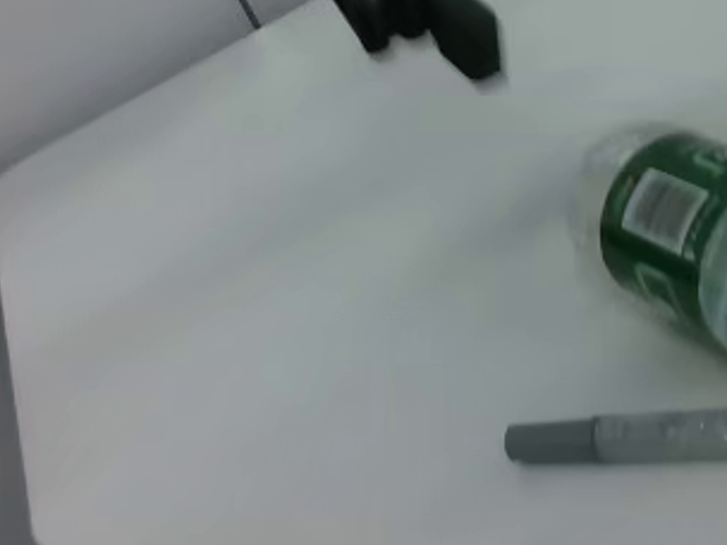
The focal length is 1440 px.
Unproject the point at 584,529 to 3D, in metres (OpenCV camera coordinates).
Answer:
(0.066, 0.076, 0.432)

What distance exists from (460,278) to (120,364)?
0.16 metres

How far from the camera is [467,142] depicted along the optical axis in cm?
66.5

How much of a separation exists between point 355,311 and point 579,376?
0.13 m

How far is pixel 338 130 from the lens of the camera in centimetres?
73.5

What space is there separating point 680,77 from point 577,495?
0.809 ft

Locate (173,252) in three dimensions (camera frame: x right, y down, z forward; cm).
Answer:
(-9.0, -1.0, 70.6)

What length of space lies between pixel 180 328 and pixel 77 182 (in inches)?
8.54

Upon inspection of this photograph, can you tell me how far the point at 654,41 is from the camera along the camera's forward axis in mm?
661

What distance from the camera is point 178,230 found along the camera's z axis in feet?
2.37

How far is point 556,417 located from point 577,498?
0.04 metres

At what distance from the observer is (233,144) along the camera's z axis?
2.555 ft

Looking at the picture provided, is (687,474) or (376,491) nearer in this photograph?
(687,474)

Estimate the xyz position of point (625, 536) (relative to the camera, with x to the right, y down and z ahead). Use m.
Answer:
(0.076, 0.077, 0.422)

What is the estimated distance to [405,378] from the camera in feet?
1.76

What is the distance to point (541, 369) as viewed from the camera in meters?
0.50

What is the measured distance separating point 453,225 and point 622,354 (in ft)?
0.46

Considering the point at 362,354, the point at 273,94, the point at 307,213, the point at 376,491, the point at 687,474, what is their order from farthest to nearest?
the point at 273,94 > the point at 307,213 > the point at 362,354 > the point at 376,491 > the point at 687,474

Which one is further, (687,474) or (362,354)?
(362,354)

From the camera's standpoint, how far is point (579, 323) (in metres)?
0.51

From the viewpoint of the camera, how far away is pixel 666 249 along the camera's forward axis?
0.44 meters

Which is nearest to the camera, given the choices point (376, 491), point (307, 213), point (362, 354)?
point (376, 491)

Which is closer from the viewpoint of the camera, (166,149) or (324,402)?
(324,402)
